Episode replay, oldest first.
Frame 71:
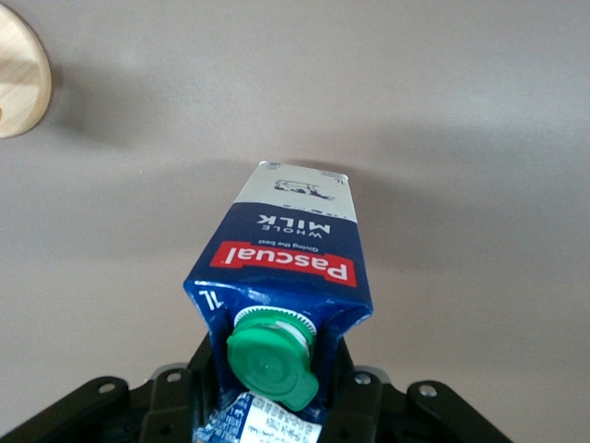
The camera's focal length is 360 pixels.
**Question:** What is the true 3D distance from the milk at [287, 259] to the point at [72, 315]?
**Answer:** 409 millimeters

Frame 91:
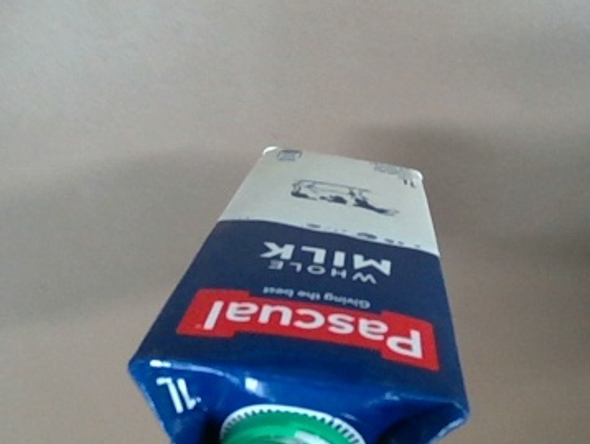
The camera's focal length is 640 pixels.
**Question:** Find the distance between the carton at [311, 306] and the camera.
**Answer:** 141 millimeters

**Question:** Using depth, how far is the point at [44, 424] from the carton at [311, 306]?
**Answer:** 450 millimeters

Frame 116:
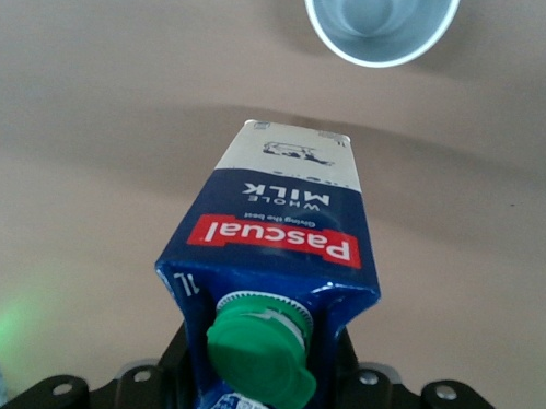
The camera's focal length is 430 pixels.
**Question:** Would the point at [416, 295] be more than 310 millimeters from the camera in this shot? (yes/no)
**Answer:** yes

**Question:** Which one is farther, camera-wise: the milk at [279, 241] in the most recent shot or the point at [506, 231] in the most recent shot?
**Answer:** the point at [506, 231] in the most recent shot

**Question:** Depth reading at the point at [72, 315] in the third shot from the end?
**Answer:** 430 millimeters

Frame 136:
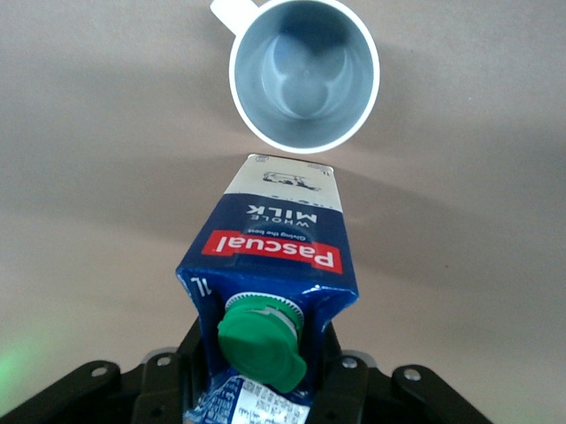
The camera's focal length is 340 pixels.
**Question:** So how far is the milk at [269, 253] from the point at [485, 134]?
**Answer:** 241 millimeters

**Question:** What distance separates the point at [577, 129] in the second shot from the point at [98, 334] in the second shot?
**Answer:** 379 millimeters

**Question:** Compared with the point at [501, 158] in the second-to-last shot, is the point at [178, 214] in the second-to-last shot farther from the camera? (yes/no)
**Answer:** yes

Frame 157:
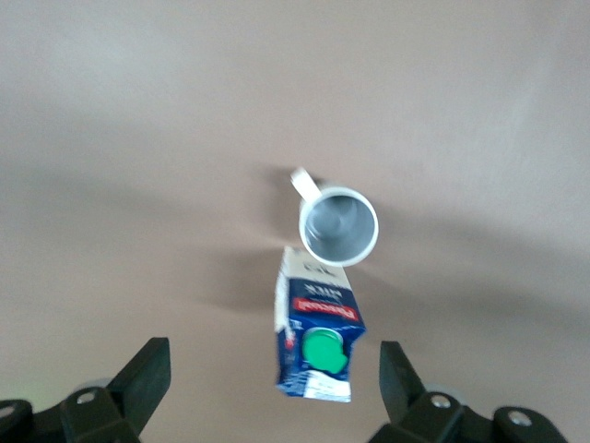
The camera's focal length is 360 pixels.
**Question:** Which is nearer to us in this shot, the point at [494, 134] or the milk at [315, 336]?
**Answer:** the milk at [315, 336]

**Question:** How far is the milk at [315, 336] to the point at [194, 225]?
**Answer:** 249 millimeters

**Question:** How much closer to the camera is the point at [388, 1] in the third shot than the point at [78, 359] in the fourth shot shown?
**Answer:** 131 millimeters

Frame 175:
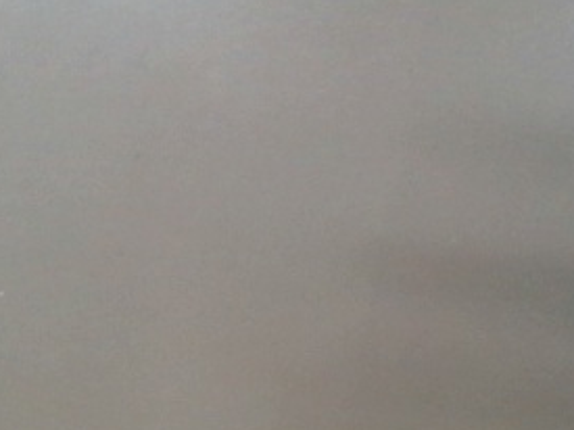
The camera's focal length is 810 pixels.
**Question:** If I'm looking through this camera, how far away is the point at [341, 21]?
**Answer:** 565 millimeters

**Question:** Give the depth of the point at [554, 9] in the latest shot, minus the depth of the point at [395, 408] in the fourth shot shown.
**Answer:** 451 millimeters

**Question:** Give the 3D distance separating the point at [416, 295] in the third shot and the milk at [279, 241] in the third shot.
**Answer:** 342 millimeters

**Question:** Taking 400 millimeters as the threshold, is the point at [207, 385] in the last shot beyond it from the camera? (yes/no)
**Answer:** yes

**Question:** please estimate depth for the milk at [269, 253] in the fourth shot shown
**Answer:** 134 millimeters

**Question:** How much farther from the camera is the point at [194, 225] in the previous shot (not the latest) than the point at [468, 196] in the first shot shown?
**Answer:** 92 millimeters

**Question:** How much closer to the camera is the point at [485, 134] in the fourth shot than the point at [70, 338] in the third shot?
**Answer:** 257 millimeters

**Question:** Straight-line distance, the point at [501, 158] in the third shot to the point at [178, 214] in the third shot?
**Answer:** 301 millimeters

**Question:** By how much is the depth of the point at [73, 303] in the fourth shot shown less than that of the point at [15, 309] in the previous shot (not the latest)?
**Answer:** 97 millimeters

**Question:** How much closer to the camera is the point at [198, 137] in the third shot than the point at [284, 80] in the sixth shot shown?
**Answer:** 195 millimeters

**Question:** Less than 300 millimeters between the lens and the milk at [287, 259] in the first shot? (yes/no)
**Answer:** yes

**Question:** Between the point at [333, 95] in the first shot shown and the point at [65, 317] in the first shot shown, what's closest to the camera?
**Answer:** the point at [333, 95] in the first shot shown

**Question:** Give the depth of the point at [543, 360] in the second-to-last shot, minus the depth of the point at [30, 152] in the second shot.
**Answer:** 84 millimeters

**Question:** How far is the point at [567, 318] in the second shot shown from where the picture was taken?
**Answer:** 471 millimeters

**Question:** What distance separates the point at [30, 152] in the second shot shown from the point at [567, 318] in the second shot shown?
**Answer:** 408 millimeters

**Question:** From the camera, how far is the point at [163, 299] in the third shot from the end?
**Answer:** 383 millimeters

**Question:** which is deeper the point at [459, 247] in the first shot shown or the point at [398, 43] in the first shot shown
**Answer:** the point at [459, 247] in the first shot shown

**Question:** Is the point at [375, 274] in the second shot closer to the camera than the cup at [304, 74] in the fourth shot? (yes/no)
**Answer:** yes

